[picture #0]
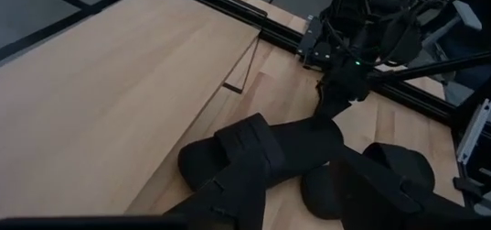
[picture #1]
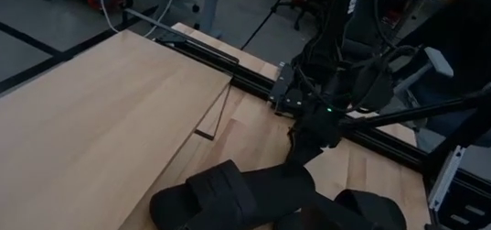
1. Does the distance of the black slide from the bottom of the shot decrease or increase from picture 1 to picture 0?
increase
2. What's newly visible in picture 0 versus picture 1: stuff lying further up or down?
down
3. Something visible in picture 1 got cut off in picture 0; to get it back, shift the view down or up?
up
